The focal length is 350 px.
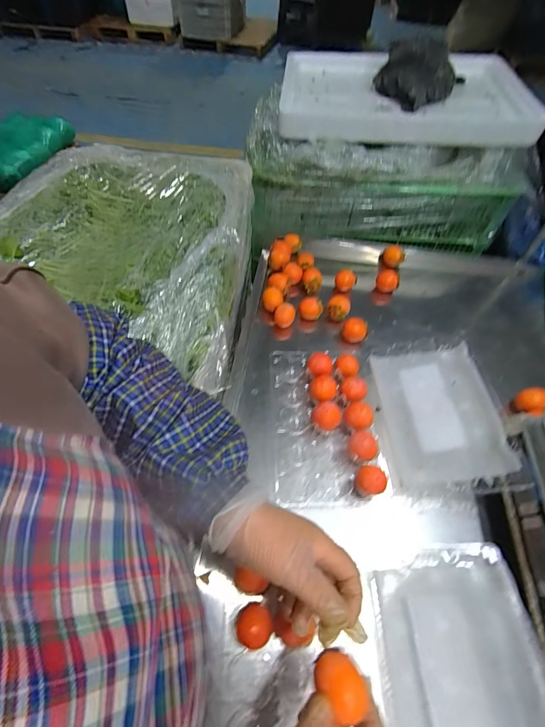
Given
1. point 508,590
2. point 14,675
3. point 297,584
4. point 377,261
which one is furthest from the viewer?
point 377,261

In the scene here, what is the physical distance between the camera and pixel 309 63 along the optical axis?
0.855 meters

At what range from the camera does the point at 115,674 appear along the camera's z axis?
15.0 cm

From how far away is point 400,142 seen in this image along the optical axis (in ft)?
2.302

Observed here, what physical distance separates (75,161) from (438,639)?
91.3 cm

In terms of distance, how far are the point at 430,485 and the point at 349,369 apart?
0.638ft

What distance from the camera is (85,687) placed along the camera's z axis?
0.136 meters

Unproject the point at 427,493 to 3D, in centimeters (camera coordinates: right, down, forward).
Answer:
(19.9, 16.8, 44.7)

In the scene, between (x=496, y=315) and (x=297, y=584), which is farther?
(x=496, y=315)

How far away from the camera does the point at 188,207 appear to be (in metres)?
0.564

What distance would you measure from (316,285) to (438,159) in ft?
1.223

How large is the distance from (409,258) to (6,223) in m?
0.738

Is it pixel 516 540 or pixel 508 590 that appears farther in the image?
pixel 516 540

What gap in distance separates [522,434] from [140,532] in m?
0.459

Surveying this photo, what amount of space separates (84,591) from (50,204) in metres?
0.583

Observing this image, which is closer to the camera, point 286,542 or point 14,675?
point 14,675

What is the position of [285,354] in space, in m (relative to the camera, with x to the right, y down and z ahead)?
(0.021, -0.014, 0.568)

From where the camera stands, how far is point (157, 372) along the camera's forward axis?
33.7 cm

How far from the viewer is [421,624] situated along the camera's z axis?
0.376m

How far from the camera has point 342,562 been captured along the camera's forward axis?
0.289 m

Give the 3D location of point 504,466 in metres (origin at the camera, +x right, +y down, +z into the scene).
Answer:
(0.286, 0.128, 0.430)

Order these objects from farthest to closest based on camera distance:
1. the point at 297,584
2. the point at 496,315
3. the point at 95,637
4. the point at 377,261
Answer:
1. the point at 377,261
2. the point at 496,315
3. the point at 297,584
4. the point at 95,637

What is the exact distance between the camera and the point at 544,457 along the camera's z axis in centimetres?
41.7
